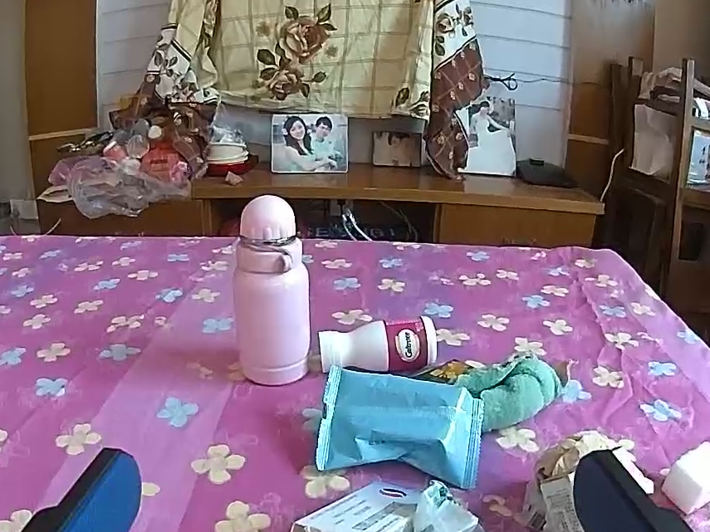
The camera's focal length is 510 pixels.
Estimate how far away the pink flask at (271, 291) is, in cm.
46.4
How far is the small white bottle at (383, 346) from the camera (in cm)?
48.4
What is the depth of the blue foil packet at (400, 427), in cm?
39.4
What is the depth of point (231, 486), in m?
0.349
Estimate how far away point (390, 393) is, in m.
0.395
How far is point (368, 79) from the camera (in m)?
1.558
